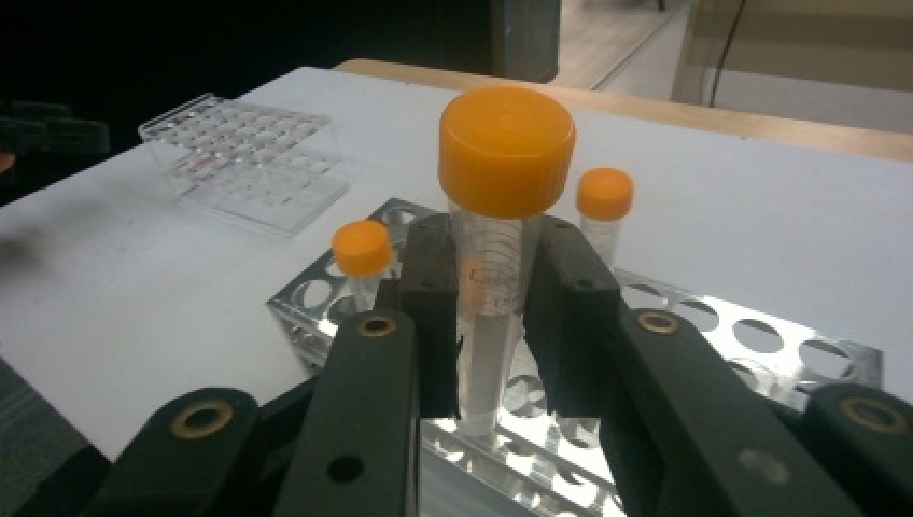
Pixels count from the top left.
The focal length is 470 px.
1. quick one: x, y, z of the orange-capped tube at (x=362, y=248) from the camera in millimetres? axes x right, y down, z forward.
(-33, -3, 167)
